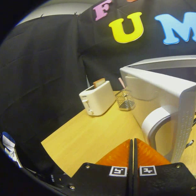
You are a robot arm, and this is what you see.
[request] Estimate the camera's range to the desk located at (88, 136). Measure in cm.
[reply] 42.7 cm.
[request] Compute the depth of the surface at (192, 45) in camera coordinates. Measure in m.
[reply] 0.316 m.
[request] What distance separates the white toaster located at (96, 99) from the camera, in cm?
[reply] 54.0 cm.
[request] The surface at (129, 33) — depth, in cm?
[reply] 59.2 cm.
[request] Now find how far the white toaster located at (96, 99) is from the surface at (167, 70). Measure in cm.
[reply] 37.4 cm.
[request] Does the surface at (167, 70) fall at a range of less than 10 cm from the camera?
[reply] No.
